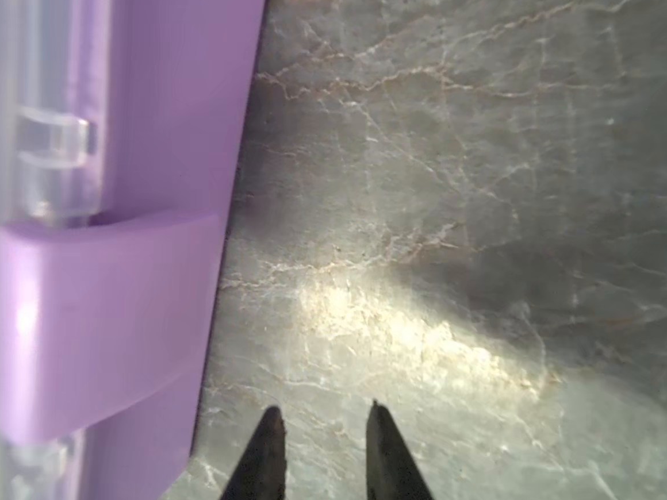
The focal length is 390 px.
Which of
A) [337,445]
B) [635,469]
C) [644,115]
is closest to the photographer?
[644,115]

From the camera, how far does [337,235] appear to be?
14.2cm

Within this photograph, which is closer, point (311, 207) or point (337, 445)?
point (311, 207)

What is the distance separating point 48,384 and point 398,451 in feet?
0.255

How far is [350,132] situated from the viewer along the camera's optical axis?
13.1cm

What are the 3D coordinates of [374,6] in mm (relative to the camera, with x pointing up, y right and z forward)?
(73, 13, 119)

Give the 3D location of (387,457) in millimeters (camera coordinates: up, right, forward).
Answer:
(-39, 11, 83)

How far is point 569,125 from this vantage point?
10.9 cm

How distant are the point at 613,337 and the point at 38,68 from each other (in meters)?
0.156

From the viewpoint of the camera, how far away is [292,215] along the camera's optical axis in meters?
0.146

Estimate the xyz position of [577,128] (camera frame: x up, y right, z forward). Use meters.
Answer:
(0.032, 0.068, 0.108)

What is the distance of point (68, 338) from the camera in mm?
87

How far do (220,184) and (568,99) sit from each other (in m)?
0.113

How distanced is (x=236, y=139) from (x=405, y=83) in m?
0.063

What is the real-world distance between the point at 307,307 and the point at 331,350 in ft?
0.059

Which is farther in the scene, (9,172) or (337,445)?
(337,445)

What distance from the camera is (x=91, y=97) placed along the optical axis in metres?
0.075

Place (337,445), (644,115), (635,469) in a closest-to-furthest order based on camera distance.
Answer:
(644,115)
(635,469)
(337,445)

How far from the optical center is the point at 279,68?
0.441ft

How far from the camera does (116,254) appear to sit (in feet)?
0.295

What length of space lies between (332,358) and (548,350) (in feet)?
0.241

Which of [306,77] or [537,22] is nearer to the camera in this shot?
[537,22]

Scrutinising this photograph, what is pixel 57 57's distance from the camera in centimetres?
6.9
